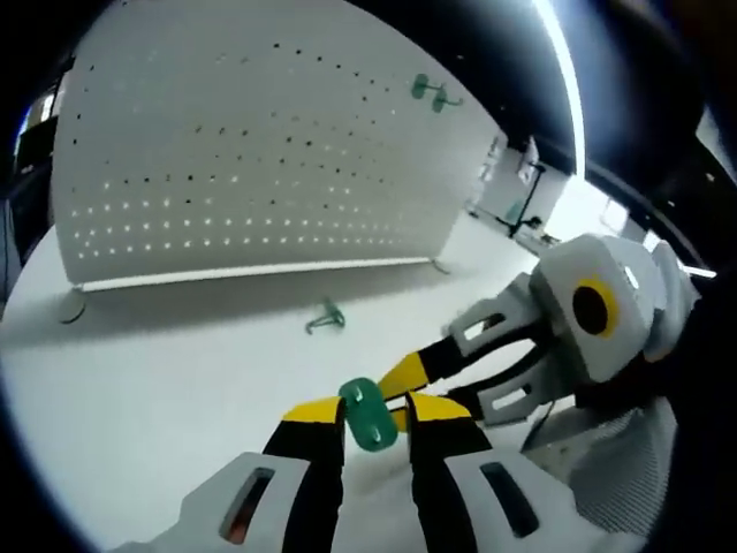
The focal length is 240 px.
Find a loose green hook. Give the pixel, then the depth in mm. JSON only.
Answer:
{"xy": [327, 317], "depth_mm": 286}

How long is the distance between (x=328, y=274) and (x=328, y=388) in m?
0.195

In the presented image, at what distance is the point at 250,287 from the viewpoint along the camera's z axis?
0.919 feet

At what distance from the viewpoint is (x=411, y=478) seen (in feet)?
0.490

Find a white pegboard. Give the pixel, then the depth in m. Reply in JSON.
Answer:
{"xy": [230, 150], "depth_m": 0.194}

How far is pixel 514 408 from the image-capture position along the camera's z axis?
105 millimetres

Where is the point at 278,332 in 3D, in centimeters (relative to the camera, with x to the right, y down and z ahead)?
(-10.0, 5.3, 24.2)

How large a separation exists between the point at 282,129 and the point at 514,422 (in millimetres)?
318

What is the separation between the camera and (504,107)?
8.675 ft

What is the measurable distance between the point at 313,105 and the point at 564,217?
194.77 inches

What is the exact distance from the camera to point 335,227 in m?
0.347

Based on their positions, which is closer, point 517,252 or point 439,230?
point 439,230

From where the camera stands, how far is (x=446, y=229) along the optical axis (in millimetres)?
536

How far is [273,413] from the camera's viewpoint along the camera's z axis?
0.167 meters

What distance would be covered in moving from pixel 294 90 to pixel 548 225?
193.60 inches

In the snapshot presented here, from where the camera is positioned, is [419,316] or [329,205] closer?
[329,205]

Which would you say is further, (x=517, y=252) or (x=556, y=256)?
(x=517, y=252)

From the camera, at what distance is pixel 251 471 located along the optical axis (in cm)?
4.6

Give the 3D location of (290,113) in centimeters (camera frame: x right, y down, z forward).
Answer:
(-8.8, -18.0, 20.6)
